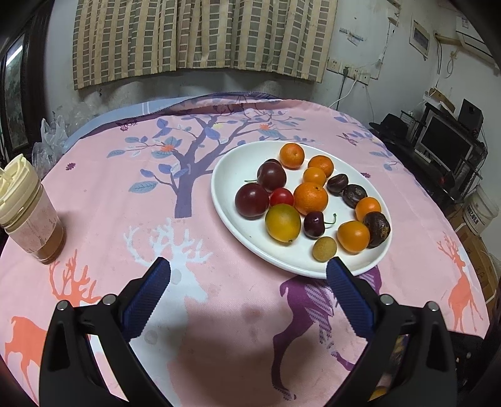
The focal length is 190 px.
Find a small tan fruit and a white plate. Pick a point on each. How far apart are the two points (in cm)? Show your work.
Small tan fruit: pixel (324, 248), depth ≈ 18.6 cm
White plate: pixel (228, 175), depth ≈ 25.9 cm
Offset in the image plane ≈ 13.6 cm
Depth offset = 25.9 - 18.6 = 7.3 cm
Total distance = √(offset in the image plane² + depth offset²) = √(13.6² + 7.3²) = 15.4 cm
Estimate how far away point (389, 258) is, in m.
0.210
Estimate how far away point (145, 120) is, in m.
0.400
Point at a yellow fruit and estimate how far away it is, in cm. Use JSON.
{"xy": [282, 222], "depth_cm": 18.9}
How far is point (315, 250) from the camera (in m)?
0.189
